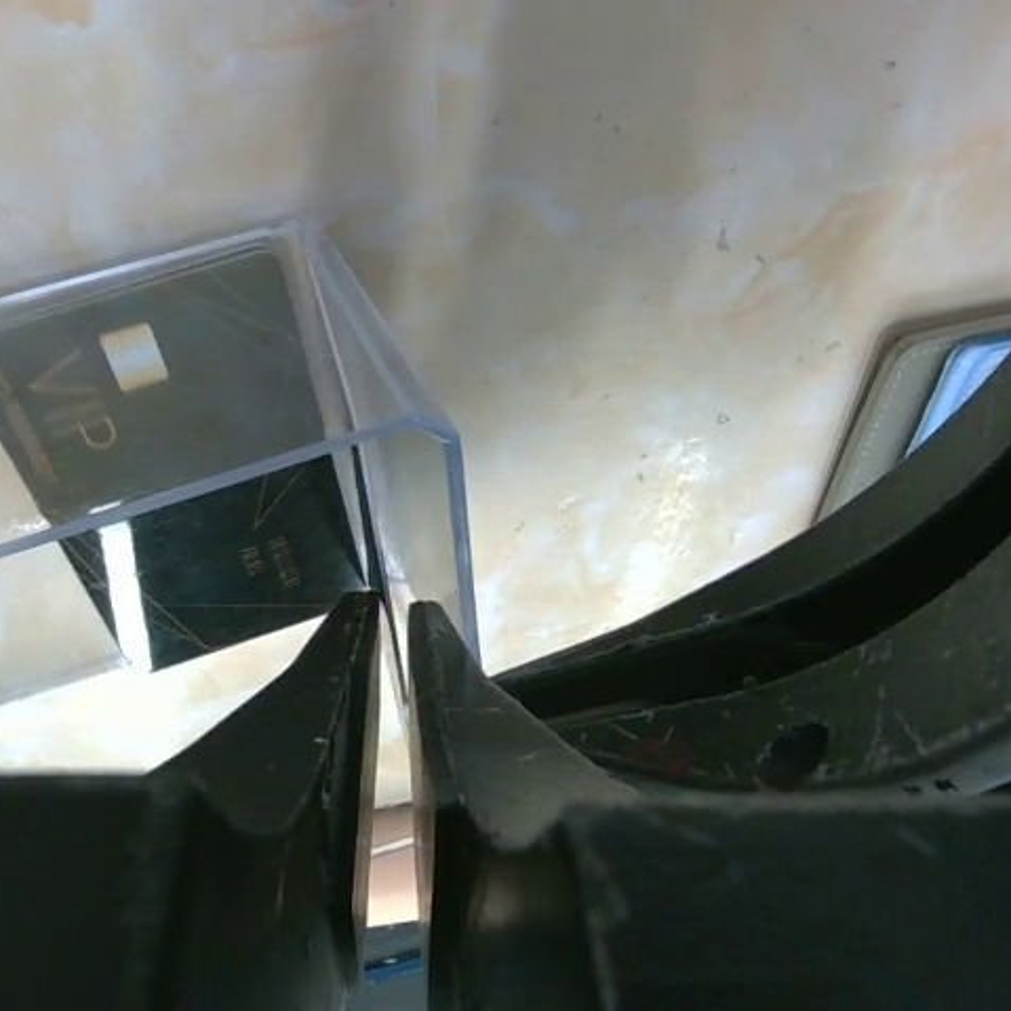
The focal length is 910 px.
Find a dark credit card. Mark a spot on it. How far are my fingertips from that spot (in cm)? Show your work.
Where the fingertips would meet: at (387, 624), depth ≈ 14.9 cm
Dark credit card: at (140, 388), depth ≈ 15.5 cm
Forward = object depth - fingertip depth = 15.5 - 14.9 = 0.6 cm
Right of the fingertips ≈ -4.2 cm
Down from the fingertips ≈ -3.9 cm
Straight-line distance = sqrt(forward^2 + right^2 + down^2) = sqrt(0.6^2 + (-4.2)^2 + (-3.9)^2) = 5.8 cm
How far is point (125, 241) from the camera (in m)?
0.144
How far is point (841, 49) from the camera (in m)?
0.159
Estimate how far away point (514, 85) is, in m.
0.147
